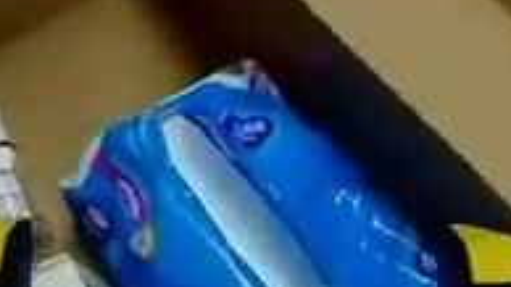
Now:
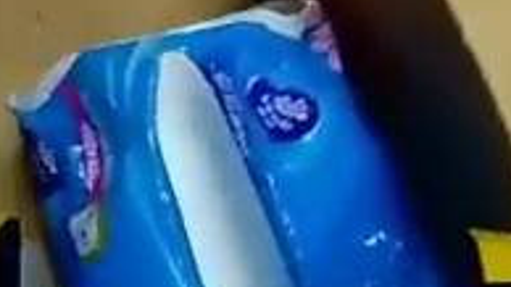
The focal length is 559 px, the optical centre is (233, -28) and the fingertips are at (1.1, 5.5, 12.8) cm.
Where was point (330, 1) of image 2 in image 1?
[261, 57]
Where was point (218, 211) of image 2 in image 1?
[227, 201]
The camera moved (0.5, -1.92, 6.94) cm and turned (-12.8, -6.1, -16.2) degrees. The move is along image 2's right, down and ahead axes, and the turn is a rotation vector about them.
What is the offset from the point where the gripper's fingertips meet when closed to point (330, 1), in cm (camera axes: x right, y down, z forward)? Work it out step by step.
Same point in image 1: (261, 57)
Lens distortion: small
With the camera's turn undone = (261, 57) rotated by (12.8, 6.1, 16.2) degrees = (313, -54)
Shift in y = -54 - 1 = -55 px
Pixels from centre = -54 - (-28) = -26 px
Depth = (focal length · move down - pixels from centre · move ahead) / shift = (559 · (-1.92) - (-26) · 6.94) / (-55) = (-1073.28 - (-180.44)) / (-55) = -892.84 / (-55) = 16.2 cm
Right of the camera = (x - centre x) · depth / focal length = (330 - 233) · 16.2 / 559 = 2.8 cm
Down from the camera = (y - centre y) · depth / focal length = (1 - (-28)) · 16.2 / 559 = 0.8 cm
From the fingertips = (right, down, depth) - fingertips = (2.8, 0.8, 16.2) - (1.1, 5.5, 12.8) = (1.7, -4.7, 3.4) cm
Between the fingers? no
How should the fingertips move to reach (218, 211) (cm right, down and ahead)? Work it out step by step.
Same point in image 1: (227, 201)
Lens distortion: noticeable, but triangulation still works here
With the camera's turn undone = (227, 201) rotated by (12.8, 6.1, 16.2) degrees = (242, 65)
Shift in y = 65 - 211 = -146 px
Pixels from centre = 65 - (-28) = 93 px
Depth = (focal length · move down - pixels from centre · move ahead) / shift = (559 · (-1.92) - 93 · 6.94) / (-146) = (-1073.28 - 645.42) / (-146) = -1718.7 / (-146) = 11.8 cm
Right of the camera ≈ -0.3 cm
Down from the camera ≈ 5.4 cm
From the fingertips = (right, down, depth) - fingertips = (-0.3, 5.4, 11.8) - (1.1, 5.5, 12.8) = (-1.4, -0.1, -1.0) cm
Between the fingers? yes
